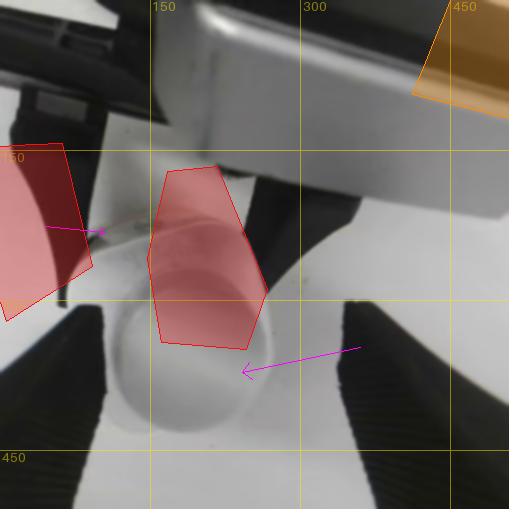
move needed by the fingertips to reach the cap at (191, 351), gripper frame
The cap at (191, 351) is 0.009 m left, 0.007 m down and 0.006 m forward.
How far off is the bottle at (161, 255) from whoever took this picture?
Maybe 0.149 m.
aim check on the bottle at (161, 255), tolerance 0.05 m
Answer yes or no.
yes
